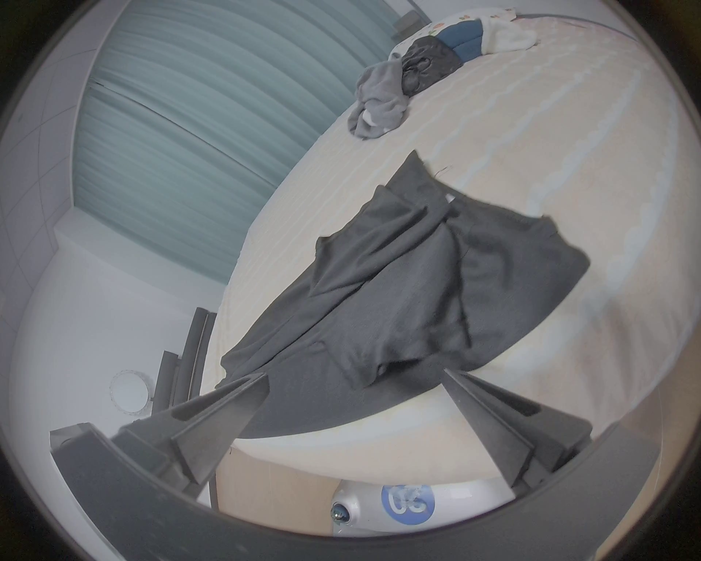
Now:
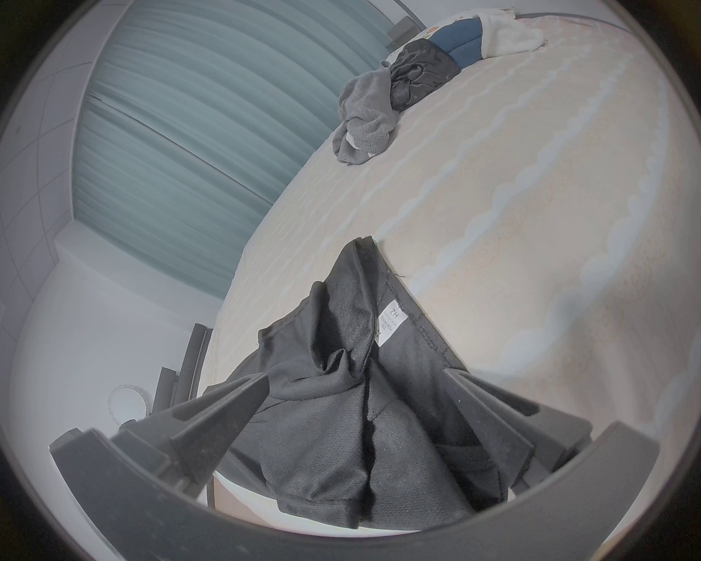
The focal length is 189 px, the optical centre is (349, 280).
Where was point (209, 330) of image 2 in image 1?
[211, 314]
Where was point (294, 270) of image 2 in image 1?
[319, 224]
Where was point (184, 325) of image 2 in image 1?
[185, 309]
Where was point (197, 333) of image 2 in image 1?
[199, 317]
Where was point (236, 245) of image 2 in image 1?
[240, 229]
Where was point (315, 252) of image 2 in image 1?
[340, 206]
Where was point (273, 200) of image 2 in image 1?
[278, 184]
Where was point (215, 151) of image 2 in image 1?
[222, 135]
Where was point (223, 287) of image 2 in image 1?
[225, 271]
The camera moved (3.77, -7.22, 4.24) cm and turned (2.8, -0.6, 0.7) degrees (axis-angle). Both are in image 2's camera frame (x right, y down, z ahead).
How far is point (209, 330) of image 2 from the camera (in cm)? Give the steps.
Same point in image 1: (211, 314)
Lens distortion: too large to triangulate
Estimated depth ≈ 198.6 cm
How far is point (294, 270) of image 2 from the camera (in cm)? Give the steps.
Same point in image 1: (319, 224)
Lens distortion: small
Corrected for the turn = (319, 224) rotated by (-2.8, 0.6, -0.7) degrees = (321, 234)
Disparity in y = 234 − 270 = -36 px
Pixels from centre = 234 − 280 = -46 px
Depth = (focal length × move down − pixels from centre × move ahead) ÷ disparity = (189 × (-7.22) − (-46) × 4.24) ÷ (-36) = (-1364.58 − (-195.04)) ÷ (-36) = -1169.54 ÷ (-36) = 32.5 cm
